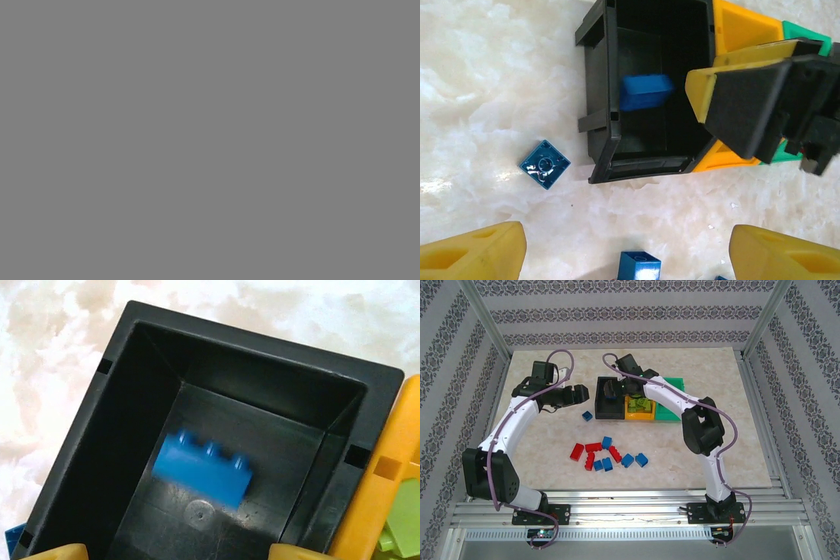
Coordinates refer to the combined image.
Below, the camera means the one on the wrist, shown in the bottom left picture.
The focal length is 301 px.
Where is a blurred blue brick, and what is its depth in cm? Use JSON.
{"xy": [203, 467], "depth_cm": 17.2}
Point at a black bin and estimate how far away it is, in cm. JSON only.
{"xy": [132, 329], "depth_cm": 14.1}
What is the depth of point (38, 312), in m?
0.267
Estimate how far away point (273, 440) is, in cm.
18.5
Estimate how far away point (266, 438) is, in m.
0.187
